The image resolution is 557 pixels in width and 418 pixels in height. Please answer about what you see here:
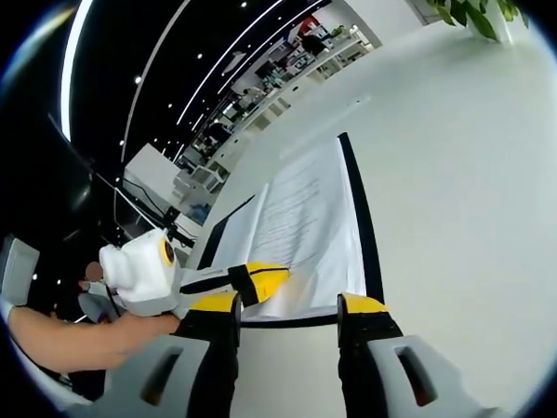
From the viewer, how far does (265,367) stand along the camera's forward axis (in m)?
0.162

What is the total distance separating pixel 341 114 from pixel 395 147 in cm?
24.2

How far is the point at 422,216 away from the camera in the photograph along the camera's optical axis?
14.2 cm

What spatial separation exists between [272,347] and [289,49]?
5448 mm

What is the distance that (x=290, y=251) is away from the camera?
0.241m

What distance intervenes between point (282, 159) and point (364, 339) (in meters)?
0.487

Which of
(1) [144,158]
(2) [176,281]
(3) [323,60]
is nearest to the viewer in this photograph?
(2) [176,281]

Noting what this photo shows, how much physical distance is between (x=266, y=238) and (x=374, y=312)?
230 mm

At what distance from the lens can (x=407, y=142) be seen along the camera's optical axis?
0.203 metres

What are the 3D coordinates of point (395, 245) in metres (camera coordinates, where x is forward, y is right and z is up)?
(0.150, 0.104, -0.032)

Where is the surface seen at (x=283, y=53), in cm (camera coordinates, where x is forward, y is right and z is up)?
(380.3, 7.7, 390.5)

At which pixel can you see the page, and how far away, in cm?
[310,217], 25.6 cm

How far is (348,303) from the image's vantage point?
94mm

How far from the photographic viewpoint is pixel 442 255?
4.31 inches

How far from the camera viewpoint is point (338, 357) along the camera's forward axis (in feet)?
0.401

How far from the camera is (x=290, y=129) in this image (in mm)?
658

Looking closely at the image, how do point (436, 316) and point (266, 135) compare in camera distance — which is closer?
point (436, 316)

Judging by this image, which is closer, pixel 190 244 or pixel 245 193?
pixel 245 193
